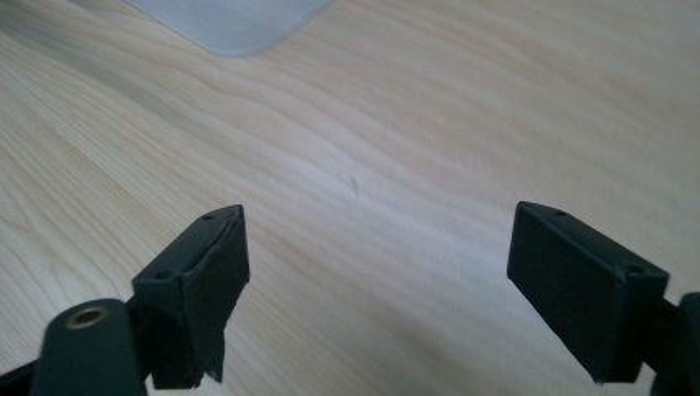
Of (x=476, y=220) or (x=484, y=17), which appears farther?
(x=484, y=17)

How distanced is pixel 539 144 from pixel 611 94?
58 mm

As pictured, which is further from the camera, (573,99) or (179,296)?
(573,99)

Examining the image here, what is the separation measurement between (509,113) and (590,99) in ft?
0.15

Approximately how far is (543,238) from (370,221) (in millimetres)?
86

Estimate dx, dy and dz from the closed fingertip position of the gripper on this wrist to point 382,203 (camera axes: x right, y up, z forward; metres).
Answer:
(0.006, 0.004, 0.052)

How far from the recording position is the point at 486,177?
0.559 ft

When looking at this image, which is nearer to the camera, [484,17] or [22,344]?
[22,344]

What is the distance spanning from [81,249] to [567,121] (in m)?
0.24

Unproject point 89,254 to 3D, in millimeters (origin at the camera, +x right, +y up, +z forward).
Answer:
(-112, -25, 153)

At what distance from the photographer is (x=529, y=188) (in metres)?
0.17

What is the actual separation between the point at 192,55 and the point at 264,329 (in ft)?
0.55

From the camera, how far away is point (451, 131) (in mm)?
184

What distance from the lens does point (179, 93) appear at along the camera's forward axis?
199 millimetres

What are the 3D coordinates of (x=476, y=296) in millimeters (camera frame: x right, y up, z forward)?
(51, -40, 144)

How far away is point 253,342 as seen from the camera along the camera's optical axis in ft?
0.45

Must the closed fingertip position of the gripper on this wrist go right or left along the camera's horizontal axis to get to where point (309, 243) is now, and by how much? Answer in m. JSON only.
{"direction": "left", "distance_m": 0.026}

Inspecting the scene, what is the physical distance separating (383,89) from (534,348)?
0.466ft

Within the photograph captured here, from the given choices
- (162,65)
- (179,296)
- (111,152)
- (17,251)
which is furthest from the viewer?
(162,65)

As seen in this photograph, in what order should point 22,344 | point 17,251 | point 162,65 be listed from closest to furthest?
point 22,344 → point 17,251 → point 162,65

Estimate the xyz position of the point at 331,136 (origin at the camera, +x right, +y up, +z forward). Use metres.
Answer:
(-0.009, 0.031, 0.183)

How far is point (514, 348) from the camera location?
134mm

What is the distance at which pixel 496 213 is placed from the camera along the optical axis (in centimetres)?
16.1

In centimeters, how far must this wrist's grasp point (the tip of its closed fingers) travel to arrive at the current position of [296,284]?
5.4

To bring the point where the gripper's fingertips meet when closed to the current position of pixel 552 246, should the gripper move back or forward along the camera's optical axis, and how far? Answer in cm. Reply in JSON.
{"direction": "back", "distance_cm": 3.4}

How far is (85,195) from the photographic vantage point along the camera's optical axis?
0.17m

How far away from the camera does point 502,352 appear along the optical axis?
134 mm
